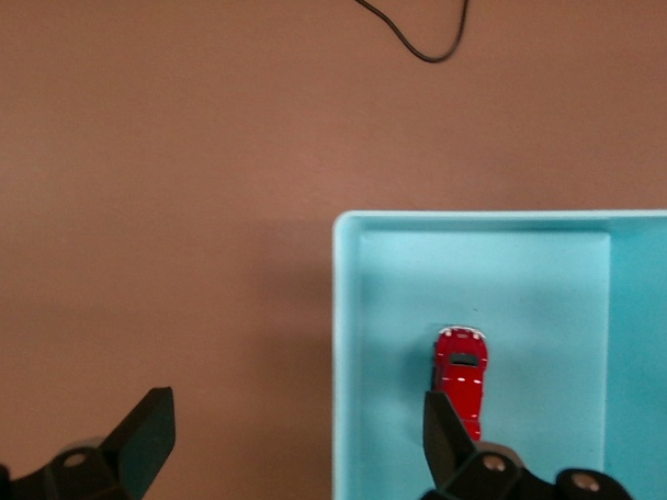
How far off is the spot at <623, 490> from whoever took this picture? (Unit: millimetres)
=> That's 96 mm.
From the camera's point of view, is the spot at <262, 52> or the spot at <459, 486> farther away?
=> Probably the spot at <262, 52>.
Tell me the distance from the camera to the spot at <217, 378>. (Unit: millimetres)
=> I'd say 425 mm.
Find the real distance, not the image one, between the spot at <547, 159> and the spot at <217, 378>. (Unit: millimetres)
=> I get 375 mm.
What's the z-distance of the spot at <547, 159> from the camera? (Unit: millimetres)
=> Approximately 375 mm.
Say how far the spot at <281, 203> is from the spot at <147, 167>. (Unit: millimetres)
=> Roughly 144 mm.
